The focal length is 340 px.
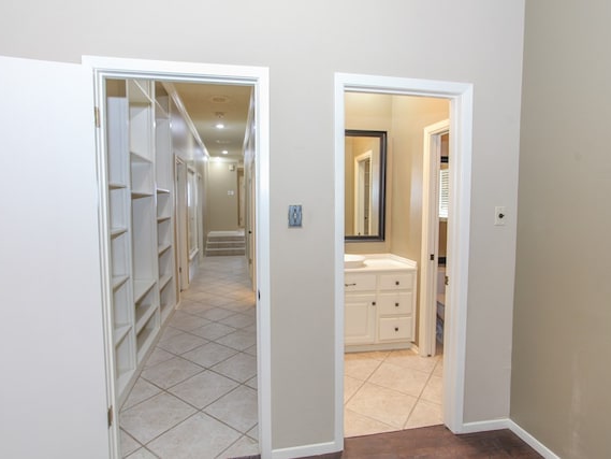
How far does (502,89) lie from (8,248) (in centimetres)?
266

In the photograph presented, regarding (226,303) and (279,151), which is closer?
(279,151)

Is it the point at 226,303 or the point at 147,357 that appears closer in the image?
the point at 147,357

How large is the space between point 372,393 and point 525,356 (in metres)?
1.06

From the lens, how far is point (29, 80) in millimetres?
1440

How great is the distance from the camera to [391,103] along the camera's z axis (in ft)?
11.3

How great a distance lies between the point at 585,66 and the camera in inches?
65.5

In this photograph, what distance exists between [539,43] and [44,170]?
260cm

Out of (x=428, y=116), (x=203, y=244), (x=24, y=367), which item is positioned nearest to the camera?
(x=24, y=367)

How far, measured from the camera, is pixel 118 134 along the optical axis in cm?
261

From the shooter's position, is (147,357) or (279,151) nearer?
(279,151)

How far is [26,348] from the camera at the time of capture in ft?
4.92

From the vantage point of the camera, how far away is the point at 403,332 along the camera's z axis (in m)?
3.25

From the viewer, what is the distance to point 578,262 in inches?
67.7

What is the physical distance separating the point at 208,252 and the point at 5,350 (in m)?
7.66

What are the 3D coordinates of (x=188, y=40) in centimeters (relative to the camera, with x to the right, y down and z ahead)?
(-57, -91, 163)

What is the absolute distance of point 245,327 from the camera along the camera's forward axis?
3893 millimetres

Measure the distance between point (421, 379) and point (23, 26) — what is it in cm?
329

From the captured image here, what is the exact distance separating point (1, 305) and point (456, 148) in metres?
2.41

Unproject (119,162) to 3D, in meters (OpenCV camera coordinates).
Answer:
(-1.46, -0.52, 2.64)

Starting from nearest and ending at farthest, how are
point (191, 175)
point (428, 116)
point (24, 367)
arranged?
point (24, 367) → point (428, 116) → point (191, 175)

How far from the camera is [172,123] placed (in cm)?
433

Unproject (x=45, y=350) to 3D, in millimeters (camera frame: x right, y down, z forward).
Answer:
(-1186, 553, 1521)
